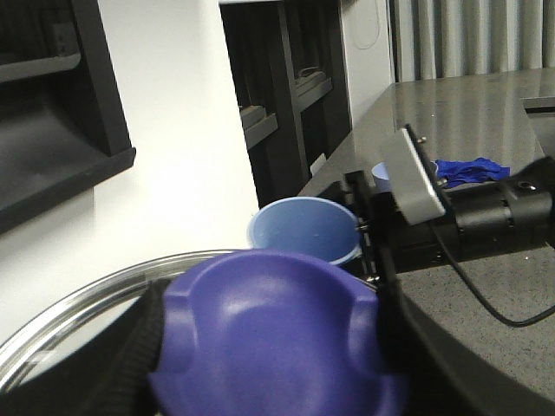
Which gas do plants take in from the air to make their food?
Plants take in carbon dioxide.
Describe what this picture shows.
A blurry purple object fills the foreground in front of a curved silver rim, with a blue cup, a black and white robot arm and a blue cloth on a grey surface beyond it.
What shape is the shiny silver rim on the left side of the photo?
The silver rim is curved, like part of a circle.
Guess how far the blue cup near (305, 227) is from the lens.
approximately 14.1 inches
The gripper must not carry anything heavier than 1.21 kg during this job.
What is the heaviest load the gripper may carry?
1.21 kg
